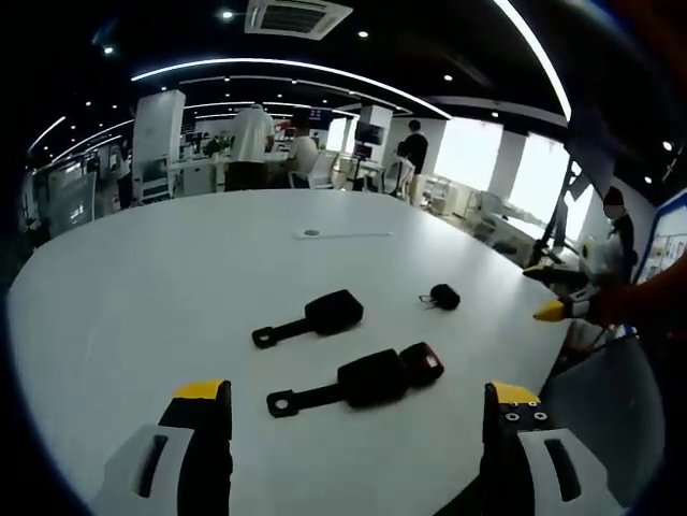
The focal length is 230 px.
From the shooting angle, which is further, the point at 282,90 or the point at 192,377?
the point at 282,90

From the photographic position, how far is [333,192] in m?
1.013

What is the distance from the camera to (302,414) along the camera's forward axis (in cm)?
19.9

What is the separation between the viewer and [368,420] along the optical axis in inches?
8.06

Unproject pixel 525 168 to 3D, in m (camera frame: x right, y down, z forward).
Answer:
(3.454, -2.147, 3.229)

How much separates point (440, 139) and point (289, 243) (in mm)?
5663

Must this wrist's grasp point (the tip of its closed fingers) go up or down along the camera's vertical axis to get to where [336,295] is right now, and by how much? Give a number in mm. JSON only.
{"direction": "up", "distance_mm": 29}

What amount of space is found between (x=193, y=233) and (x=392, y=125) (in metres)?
6.499

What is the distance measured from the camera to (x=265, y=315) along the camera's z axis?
1.009 ft

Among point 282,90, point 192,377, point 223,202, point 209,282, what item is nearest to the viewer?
point 192,377

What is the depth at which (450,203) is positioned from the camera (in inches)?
156.54

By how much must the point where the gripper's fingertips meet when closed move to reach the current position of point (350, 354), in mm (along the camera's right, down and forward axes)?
(-7, 43, 164)

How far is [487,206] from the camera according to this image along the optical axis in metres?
2.596

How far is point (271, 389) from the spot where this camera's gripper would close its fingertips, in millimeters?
151

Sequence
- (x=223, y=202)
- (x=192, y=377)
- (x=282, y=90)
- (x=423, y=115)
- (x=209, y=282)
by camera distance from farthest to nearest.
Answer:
1. (x=423, y=115)
2. (x=282, y=90)
3. (x=223, y=202)
4. (x=209, y=282)
5. (x=192, y=377)

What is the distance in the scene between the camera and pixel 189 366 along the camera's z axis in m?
0.205

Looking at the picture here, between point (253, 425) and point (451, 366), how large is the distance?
0.857 feet

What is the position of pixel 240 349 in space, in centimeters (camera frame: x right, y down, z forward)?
(-14.0, 9.3, 24.9)

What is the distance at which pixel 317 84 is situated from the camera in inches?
145.46

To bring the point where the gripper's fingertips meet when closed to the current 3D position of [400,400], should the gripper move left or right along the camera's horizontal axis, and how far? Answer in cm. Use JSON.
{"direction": "right", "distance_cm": 5.1}

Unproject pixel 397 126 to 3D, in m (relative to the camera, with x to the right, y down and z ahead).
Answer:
(1.217, -4.093, 5.225)

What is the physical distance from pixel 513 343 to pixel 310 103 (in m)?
7.001

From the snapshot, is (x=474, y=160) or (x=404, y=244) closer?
(x=404, y=244)

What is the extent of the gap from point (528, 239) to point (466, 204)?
253.8 centimetres

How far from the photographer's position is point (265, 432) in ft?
0.562

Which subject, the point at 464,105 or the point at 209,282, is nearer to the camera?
the point at 209,282

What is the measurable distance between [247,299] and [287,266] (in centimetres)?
12.0
